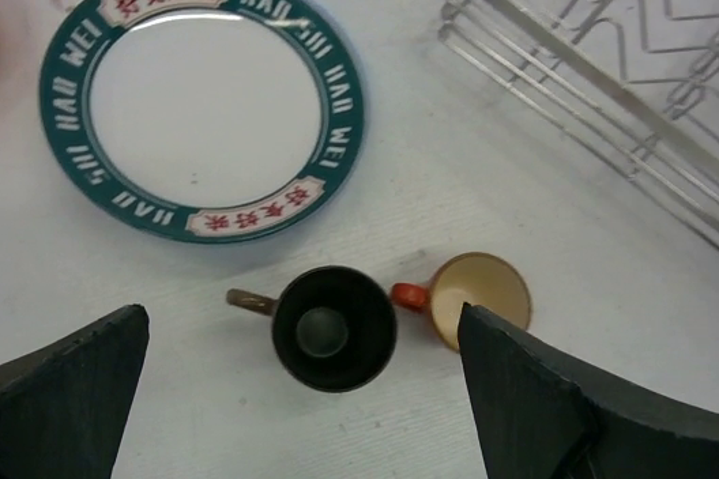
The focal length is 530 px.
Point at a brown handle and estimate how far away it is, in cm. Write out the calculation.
Pixel: (241, 298)
Edge pixels: (228, 294), (273, 309)
Span in the image = sqrt((273 - 228)**2 + (309 - 294)**2) = 47 px
Physical span ~ 2.7 cm
Depth = focal length * physical span / span in the image = 530 * 2.7 / 47 = 30.4 cm
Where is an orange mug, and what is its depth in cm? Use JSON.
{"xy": [477, 278], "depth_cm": 32.8}
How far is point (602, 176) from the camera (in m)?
0.401
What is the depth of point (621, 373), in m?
0.377
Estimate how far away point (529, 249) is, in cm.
38.7
